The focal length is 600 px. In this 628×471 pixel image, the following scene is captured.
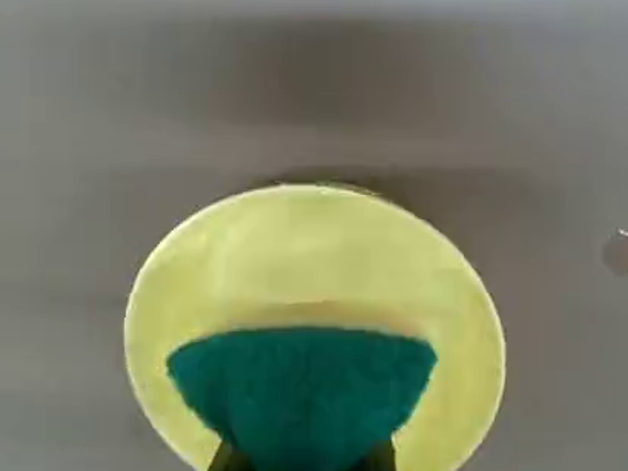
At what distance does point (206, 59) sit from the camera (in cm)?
20.1

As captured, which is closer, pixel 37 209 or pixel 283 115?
pixel 283 115

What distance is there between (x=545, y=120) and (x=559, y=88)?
0.011 meters

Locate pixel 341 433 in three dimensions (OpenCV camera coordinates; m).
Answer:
(0.006, 0.042, 0.123)

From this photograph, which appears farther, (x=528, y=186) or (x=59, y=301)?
(x=59, y=301)

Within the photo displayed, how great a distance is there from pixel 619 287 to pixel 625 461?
8.2 cm

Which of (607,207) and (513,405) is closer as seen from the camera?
(607,207)

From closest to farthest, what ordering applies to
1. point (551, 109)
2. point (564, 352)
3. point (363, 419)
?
point (363, 419) → point (551, 109) → point (564, 352)

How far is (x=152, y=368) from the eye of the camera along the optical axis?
0.194 meters

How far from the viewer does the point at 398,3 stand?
188 mm

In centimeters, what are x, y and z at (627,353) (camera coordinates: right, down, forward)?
(12.0, 4.5, 21.8)

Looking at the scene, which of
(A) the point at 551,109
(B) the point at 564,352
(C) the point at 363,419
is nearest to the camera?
(C) the point at 363,419

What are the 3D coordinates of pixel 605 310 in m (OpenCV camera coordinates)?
(0.109, 0.028, 0.214)

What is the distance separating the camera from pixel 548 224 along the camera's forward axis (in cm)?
20.5

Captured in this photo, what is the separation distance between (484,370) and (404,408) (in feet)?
0.211

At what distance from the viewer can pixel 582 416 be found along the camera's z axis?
0.230 meters

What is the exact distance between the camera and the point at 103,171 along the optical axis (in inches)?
8.64

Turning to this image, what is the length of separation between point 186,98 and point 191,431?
0.113 meters

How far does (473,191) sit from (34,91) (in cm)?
15.5

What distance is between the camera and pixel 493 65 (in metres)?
0.190

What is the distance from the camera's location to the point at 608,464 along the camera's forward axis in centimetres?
23.6

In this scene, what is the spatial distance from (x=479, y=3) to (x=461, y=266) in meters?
0.082

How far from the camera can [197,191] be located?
21.8 centimetres
